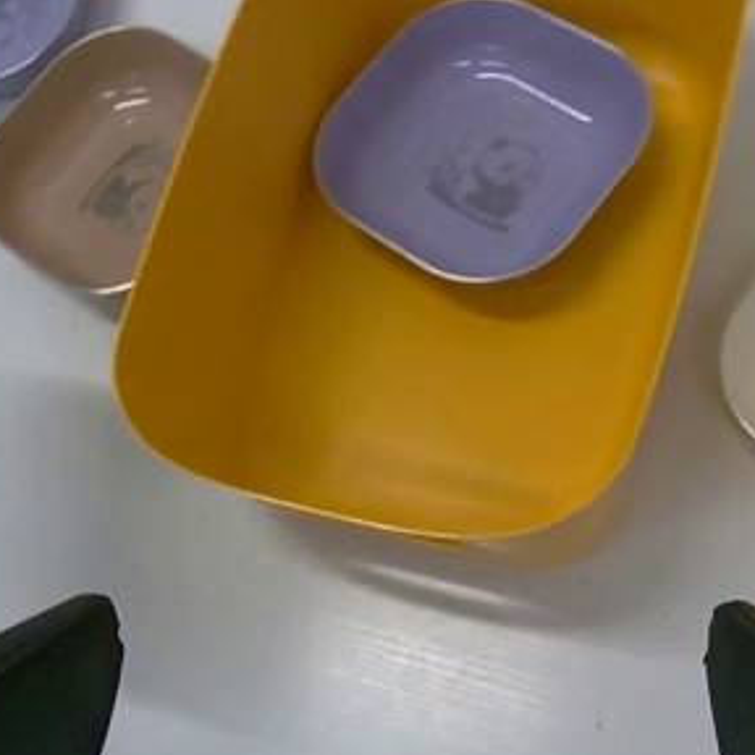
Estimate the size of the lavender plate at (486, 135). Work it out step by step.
Actual size ≈ 13.8 cm
Edges: (397, 249), (565, 25)
Size in the image = √((565 − 397)² + (249 − 25)²) = 280 px
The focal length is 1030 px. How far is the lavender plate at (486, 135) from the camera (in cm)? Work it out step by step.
Distance from the camera = focal length × actual size ÷ size in the image = 1030 × 13.8 ÷ 280 = 50.8 cm
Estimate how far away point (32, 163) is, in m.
0.565
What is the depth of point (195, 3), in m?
0.597
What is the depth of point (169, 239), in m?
0.417
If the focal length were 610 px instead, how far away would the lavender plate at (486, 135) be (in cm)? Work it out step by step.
Distance from the camera = focal length × actual size ÷ size in the image = 610 × 13.8 ÷ 280 = 30.1 cm
